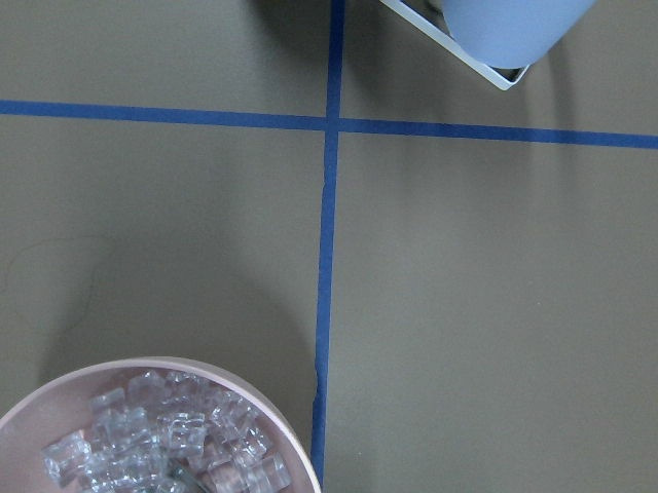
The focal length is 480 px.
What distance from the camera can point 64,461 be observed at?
0.31 metres

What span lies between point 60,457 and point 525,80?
420mm

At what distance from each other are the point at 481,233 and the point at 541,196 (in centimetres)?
5.4

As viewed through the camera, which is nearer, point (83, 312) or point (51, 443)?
point (51, 443)

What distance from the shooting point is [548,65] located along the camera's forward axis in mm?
360

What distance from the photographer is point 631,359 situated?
14.59 inches

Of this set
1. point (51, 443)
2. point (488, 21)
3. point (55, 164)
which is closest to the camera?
point (488, 21)

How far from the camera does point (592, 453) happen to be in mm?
371

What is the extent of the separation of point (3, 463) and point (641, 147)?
1.585 ft

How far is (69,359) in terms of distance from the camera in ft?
1.14

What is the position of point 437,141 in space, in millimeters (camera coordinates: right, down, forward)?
(81, -78, 357)

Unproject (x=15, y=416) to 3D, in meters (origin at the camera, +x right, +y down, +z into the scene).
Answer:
(-0.169, 0.093, 0.255)

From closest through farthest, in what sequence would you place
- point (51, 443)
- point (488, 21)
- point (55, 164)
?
1. point (488, 21)
2. point (51, 443)
3. point (55, 164)

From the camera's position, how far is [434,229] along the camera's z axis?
359 mm

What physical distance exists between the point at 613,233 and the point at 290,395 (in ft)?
0.91

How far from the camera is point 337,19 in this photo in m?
0.35

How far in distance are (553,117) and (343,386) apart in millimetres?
259

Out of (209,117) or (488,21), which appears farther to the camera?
(209,117)

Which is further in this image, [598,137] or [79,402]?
[598,137]

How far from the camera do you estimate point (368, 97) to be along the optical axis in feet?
1.16

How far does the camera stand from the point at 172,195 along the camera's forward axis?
348 mm

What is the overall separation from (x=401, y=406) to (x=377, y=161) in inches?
7.33

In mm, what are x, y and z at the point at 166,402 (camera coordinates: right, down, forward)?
(-110, 105, 317)
